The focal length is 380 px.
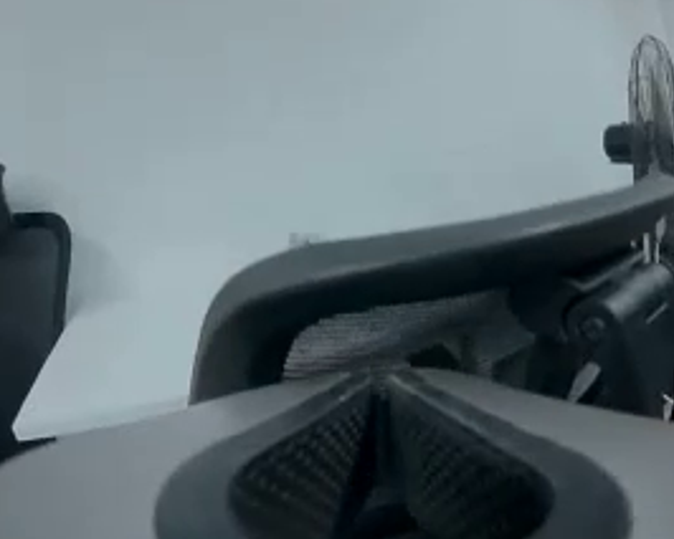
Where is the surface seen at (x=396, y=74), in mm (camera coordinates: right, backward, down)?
(203, -1211, -686)

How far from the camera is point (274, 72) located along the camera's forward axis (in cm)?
104.4

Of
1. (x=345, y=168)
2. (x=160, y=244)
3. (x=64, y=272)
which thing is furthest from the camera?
(x=345, y=168)

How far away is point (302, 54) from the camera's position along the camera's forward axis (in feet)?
3.49

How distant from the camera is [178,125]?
97.4 cm

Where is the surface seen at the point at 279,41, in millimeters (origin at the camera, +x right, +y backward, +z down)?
(-191, -1028, -686)

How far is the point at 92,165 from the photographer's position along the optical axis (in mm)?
909

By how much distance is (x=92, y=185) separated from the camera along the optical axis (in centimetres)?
92.1

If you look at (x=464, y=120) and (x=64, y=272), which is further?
(x=464, y=120)

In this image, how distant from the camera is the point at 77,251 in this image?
94.2 centimetres

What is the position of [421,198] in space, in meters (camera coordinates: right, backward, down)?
(0.311, -1.357, -0.256)

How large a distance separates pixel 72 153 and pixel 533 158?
1.79m

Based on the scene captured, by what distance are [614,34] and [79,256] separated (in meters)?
3.08

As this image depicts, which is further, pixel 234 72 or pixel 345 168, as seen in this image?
pixel 345 168

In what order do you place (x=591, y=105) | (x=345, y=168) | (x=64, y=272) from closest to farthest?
(x=64, y=272) < (x=345, y=168) < (x=591, y=105)

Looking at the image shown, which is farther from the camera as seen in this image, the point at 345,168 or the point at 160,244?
the point at 345,168

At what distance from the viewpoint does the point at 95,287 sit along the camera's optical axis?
98.0 centimetres

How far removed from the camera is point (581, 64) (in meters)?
1.68

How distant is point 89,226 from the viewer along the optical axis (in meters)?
0.94

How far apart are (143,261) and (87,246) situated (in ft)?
0.51

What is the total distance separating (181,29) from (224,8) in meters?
0.14

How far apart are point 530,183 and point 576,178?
0.43 meters

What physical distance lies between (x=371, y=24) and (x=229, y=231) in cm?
84.9
